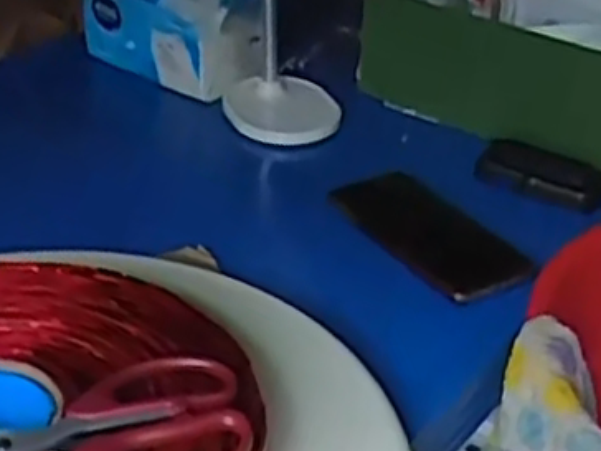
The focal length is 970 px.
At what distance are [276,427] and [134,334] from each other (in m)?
0.09

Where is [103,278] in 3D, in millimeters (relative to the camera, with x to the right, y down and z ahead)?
(-114, 31, 572)

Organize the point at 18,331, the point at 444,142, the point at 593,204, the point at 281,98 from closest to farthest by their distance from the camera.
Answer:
1. the point at 18,331
2. the point at 593,204
3. the point at 444,142
4. the point at 281,98

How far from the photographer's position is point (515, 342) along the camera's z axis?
2.002ft

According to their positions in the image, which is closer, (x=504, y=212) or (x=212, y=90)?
(x=504, y=212)

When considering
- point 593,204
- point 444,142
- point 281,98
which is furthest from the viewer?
point 281,98

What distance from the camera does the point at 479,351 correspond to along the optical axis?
2.114 ft

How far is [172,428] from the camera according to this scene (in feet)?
1.48

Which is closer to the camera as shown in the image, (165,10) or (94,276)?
(94,276)

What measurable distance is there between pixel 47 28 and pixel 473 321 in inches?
31.41

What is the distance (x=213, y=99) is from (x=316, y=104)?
0.10 metres

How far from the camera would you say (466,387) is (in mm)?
647

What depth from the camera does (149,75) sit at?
38.68 inches

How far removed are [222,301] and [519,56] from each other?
39.2cm

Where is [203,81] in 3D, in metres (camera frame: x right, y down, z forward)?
(-0.090, -0.134, 0.928)

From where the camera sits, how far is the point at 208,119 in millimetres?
939

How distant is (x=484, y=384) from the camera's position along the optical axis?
25.24 inches

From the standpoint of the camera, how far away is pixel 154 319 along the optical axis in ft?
1.76

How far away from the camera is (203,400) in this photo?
18.32 inches

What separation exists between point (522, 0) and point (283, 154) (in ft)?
1.08

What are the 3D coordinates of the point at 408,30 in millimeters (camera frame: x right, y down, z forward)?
(101, -181, 907)

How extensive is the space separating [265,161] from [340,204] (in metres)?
0.14
